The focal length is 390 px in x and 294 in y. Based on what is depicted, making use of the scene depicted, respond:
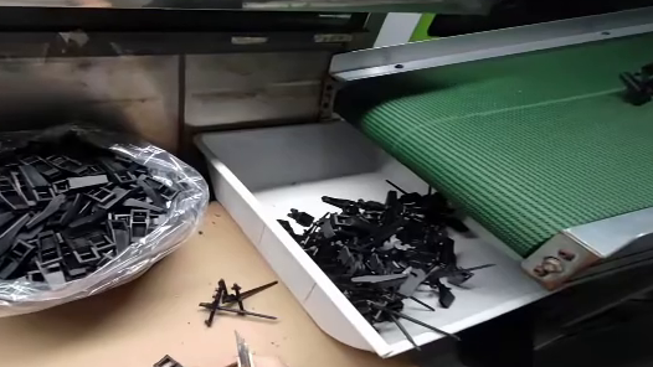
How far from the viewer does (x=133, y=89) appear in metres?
0.487

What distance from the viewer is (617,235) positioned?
0.399 meters

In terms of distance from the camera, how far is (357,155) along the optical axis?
2.659 feet

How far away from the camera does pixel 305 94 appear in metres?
0.671

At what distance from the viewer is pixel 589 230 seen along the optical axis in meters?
0.402

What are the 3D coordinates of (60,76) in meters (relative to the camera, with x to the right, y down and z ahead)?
(-0.311, -0.170, 0.424)

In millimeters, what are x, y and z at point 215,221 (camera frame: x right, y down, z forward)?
(-169, 76, 572)

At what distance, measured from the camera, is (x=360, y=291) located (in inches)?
16.22

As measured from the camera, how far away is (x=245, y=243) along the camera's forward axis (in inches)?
21.62

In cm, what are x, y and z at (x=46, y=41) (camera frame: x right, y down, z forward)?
(-29.8, -20.4, 38.8)

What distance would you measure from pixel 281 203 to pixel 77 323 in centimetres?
37.9

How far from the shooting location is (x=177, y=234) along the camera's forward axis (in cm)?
38.6

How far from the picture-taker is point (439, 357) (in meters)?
0.474
